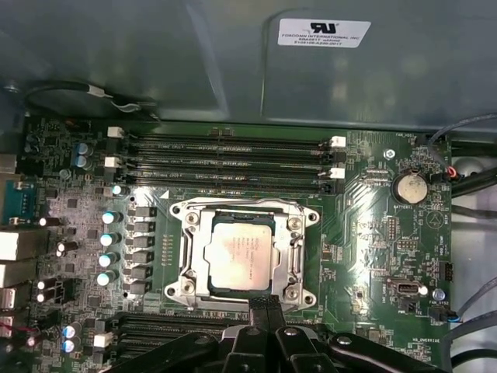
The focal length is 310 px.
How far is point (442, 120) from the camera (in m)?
0.193
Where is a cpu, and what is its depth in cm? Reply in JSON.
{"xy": [239, 257], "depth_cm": 20.3}
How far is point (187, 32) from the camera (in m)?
0.113
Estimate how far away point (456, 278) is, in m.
0.220
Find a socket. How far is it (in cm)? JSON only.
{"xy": [242, 212], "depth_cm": 21.0}
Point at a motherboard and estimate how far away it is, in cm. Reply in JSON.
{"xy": [373, 233], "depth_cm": 21.1}
